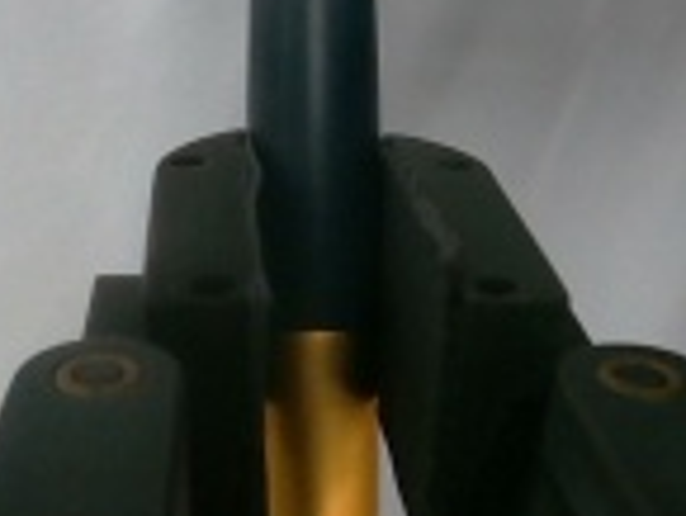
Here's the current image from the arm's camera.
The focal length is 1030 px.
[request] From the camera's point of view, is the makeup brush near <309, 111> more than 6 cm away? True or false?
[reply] True.
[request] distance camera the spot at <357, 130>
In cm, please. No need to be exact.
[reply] 11 cm.
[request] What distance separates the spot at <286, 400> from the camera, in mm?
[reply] 107 mm.
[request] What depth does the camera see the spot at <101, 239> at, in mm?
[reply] 159 mm.
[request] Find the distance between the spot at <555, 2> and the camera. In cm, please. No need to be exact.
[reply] 18 cm.
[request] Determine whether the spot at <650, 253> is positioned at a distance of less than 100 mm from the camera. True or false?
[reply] False.
